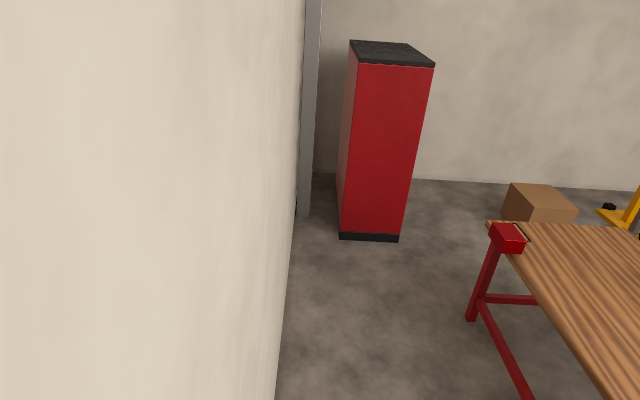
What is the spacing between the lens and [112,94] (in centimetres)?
22.8

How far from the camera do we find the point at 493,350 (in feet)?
8.158

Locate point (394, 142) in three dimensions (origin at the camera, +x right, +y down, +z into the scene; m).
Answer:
(0.587, -0.453, 2.978)

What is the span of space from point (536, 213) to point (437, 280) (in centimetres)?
124.4

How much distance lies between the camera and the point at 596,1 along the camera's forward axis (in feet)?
12.237

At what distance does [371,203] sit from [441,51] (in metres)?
1.924

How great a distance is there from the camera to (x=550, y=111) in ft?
14.031

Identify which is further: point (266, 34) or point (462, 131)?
point (462, 131)

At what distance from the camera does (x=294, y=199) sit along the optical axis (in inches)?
137.99

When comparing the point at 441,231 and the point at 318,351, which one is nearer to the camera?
the point at 318,351

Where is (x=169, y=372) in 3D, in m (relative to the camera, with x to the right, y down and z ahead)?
(-0.143, 0.164, 0.359)

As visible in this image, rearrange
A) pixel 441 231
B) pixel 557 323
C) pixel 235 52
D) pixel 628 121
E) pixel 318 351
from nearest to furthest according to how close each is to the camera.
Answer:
pixel 235 52
pixel 557 323
pixel 318 351
pixel 441 231
pixel 628 121

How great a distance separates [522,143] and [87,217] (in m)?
4.994

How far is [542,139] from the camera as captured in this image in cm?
444.2

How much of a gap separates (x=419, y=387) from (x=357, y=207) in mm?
1501

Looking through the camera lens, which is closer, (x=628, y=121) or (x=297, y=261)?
(x=297, y=261)

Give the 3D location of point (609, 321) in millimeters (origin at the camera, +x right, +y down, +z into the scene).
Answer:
(1285, 539, 1678)

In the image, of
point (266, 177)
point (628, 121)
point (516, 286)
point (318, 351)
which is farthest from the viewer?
point (628, 121)

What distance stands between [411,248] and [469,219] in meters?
0.917

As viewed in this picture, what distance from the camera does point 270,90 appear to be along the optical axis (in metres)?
1.058

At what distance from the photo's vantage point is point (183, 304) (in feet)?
1.278

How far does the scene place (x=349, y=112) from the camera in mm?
3123

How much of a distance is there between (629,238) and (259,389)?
2.360 meters
